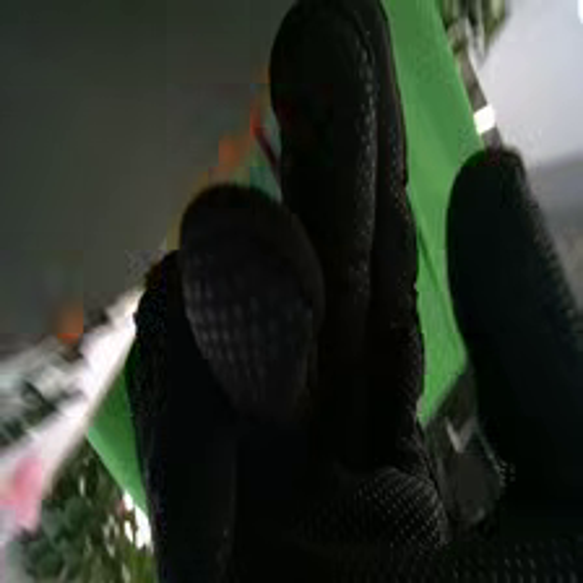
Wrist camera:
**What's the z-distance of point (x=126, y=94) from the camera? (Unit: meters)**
0.131 meters, roughly.

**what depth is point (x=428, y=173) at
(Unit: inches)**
That's 52.9 inches.

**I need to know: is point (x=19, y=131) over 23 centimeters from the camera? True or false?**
False.

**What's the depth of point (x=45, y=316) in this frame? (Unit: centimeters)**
Depth: 17.3 centimeters.

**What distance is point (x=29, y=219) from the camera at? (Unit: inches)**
Approximately 4.7 inches.

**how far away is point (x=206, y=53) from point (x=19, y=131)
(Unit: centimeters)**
Just about 10.3 centimeters.

